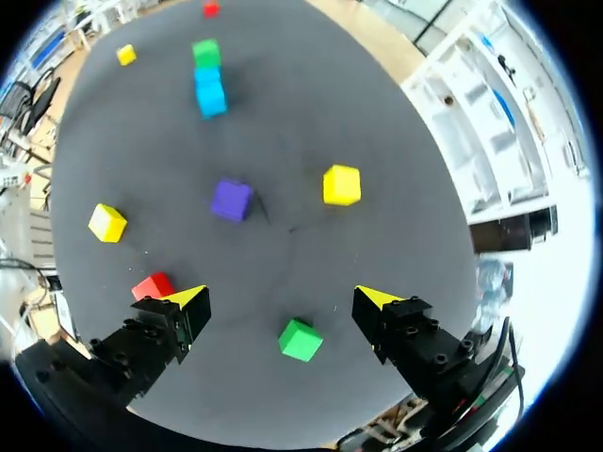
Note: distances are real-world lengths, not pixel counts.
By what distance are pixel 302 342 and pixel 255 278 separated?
0.078 meters

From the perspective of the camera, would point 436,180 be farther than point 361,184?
Yes

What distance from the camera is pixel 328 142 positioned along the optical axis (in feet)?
0.747

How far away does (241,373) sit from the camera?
0.171 metres

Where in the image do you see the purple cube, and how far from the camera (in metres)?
[230,200], 0.167 metres

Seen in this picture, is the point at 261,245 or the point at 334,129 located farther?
the point at 334,129

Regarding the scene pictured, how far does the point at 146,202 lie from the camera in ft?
0.590

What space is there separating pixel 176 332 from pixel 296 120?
24.2 centimetres

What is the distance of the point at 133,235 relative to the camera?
17.2 centimetres

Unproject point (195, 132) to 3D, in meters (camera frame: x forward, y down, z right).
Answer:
(0.201, -0.103, -0.110)

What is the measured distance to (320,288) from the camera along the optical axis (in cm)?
20.1

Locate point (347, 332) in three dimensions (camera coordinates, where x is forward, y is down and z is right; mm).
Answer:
(198, 132, 68)

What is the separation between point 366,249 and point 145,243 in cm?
24.7

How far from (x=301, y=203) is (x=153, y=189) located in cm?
16.8

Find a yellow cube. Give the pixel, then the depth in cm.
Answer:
[341,185], 18.8 cm

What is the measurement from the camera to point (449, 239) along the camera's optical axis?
0.248m

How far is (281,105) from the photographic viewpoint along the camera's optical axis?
225 mm

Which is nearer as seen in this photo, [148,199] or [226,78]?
[148,199]

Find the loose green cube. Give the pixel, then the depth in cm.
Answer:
(301,339), 15.8 cm

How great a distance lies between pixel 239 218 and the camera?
0.572 ft
